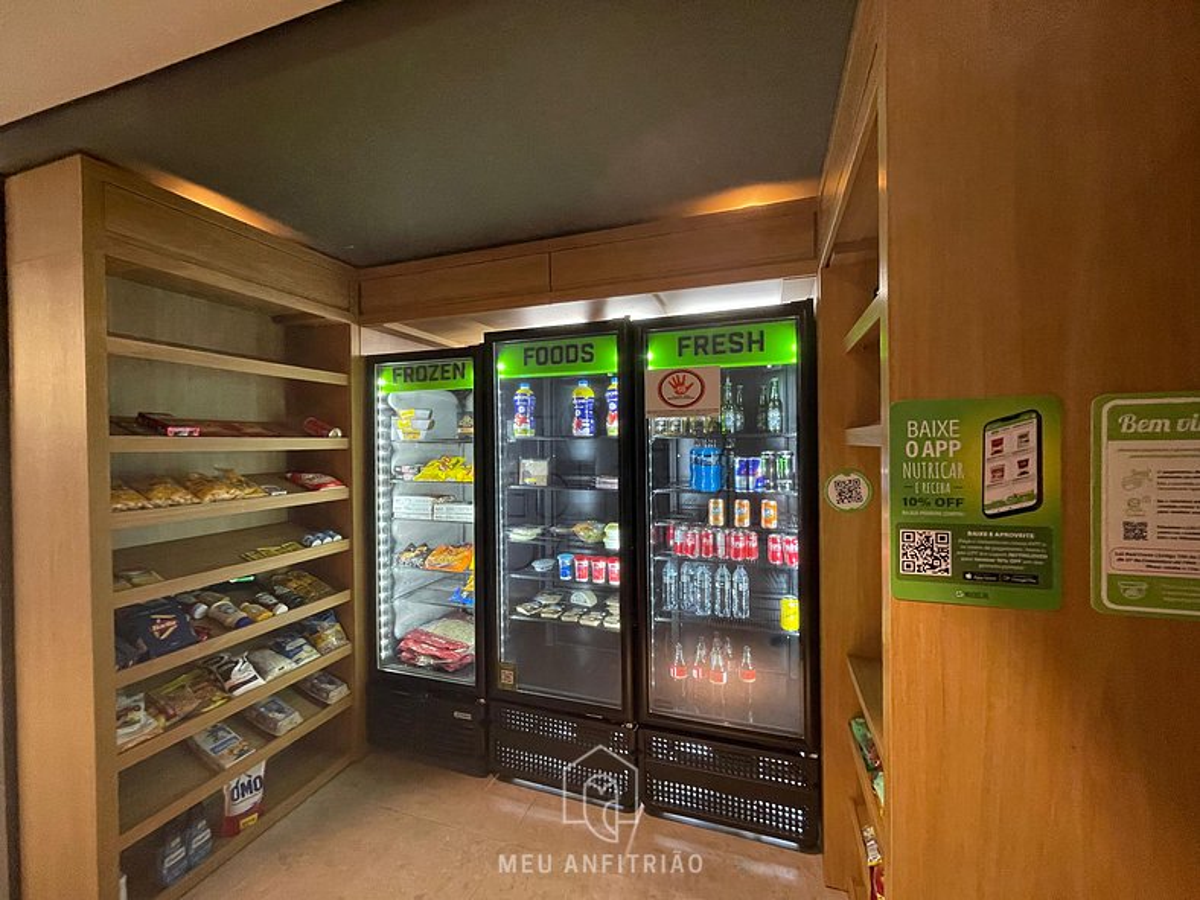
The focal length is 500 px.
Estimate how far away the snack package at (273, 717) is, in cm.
203.5
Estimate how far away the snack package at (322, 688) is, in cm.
225.8
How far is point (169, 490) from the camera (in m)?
1.69
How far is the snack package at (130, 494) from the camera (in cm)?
157.0
